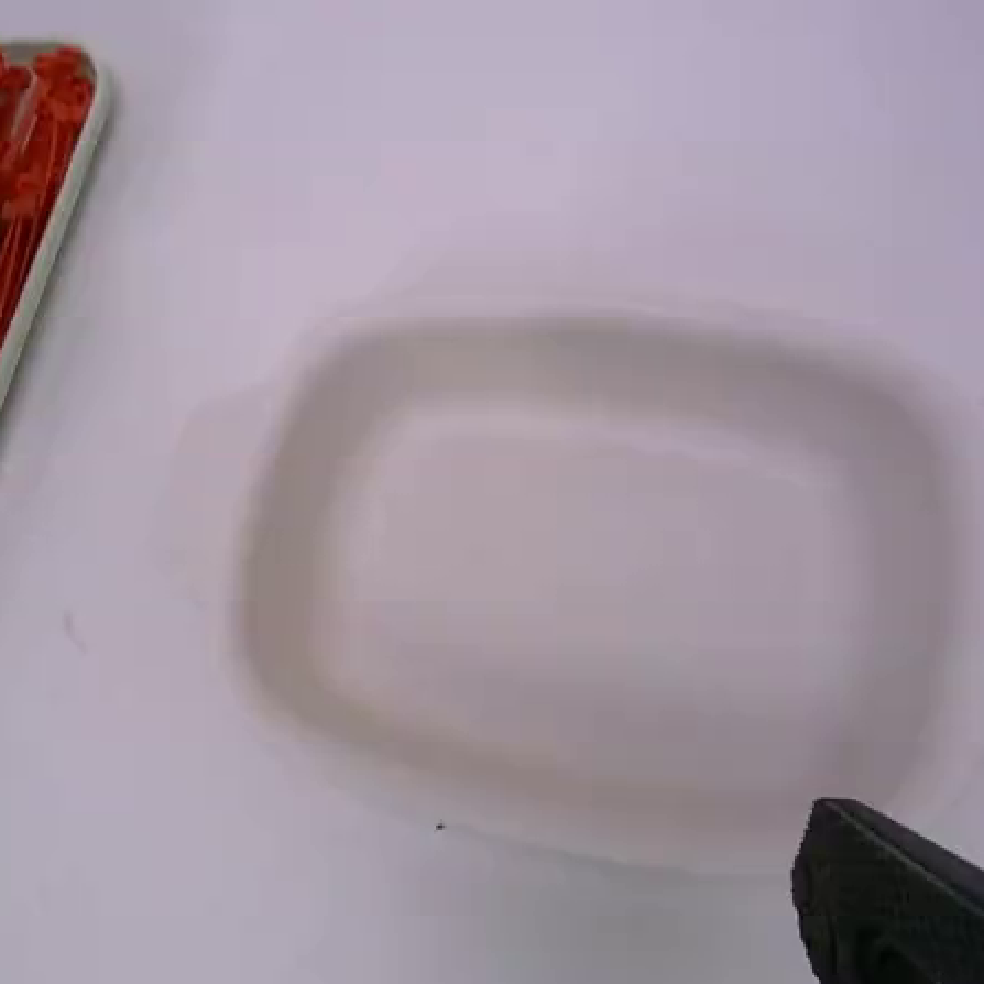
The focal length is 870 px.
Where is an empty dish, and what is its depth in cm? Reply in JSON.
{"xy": [602, 573], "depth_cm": 25.9}
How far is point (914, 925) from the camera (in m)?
0.075
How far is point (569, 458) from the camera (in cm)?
27.1
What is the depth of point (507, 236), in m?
0.304
